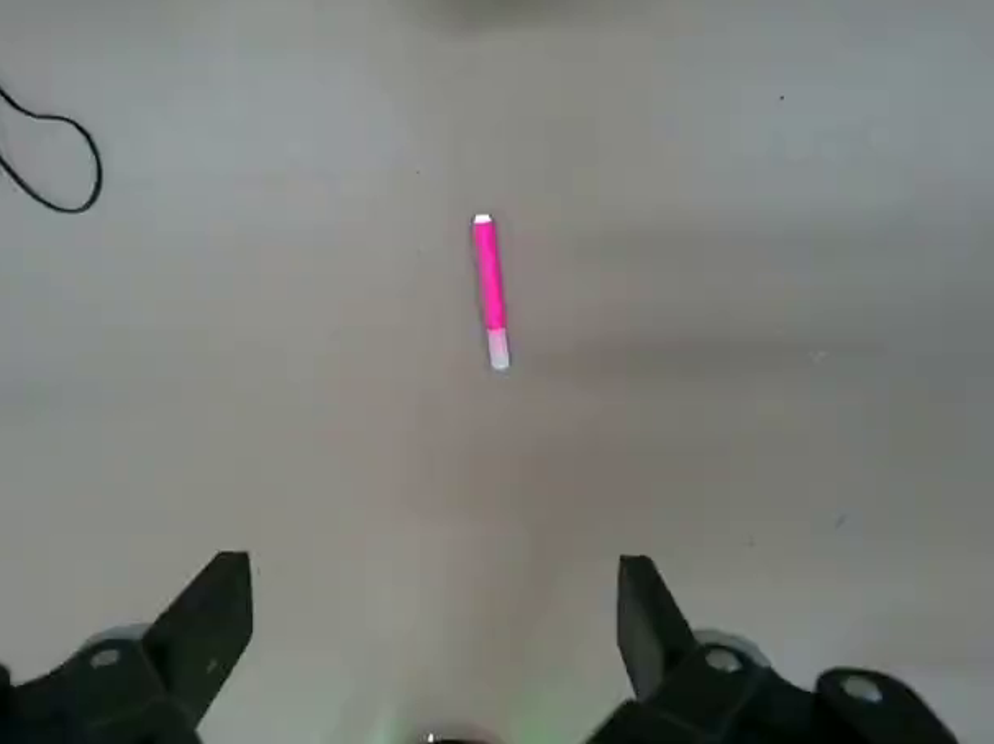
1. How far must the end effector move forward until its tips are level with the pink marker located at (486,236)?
15.3 in forward.
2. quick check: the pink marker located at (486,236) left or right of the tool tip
That's right.
